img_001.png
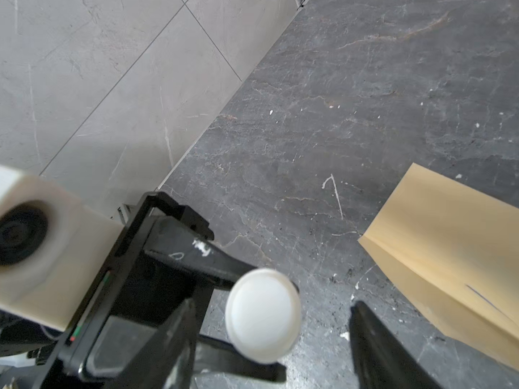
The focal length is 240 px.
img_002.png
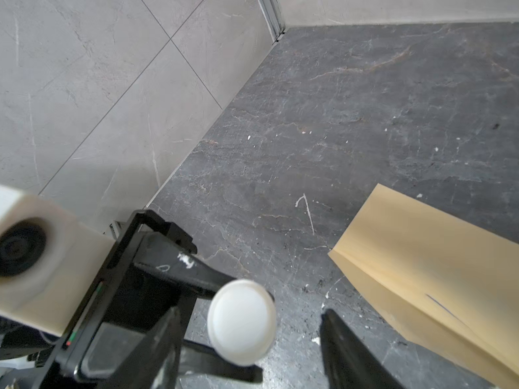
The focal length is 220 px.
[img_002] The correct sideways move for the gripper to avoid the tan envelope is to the left.
